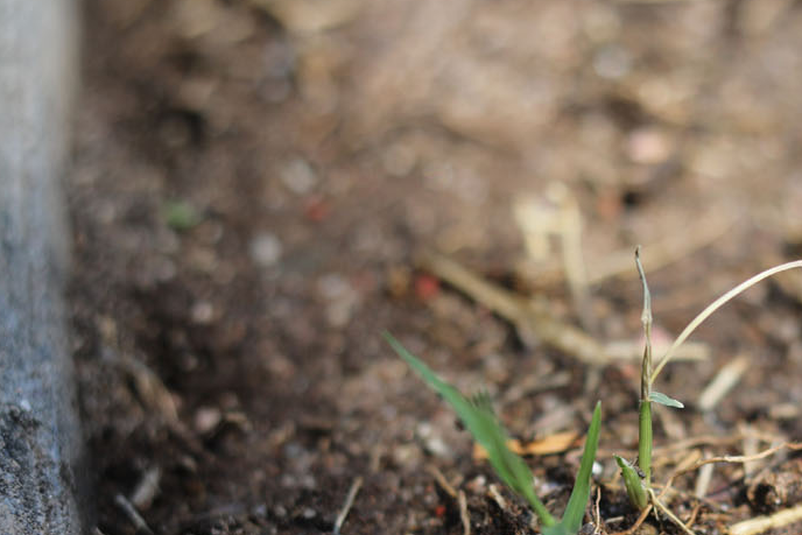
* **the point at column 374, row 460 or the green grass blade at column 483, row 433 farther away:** the point at column 374, row 460
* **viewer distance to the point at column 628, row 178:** 26.5 cm
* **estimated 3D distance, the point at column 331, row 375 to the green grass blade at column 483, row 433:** 6.5 cm
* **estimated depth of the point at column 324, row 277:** 24.9 cm
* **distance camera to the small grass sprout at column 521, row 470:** 17.7 cm
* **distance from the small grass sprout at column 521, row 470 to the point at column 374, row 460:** 4.6 cm
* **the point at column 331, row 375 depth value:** 23.2 cm
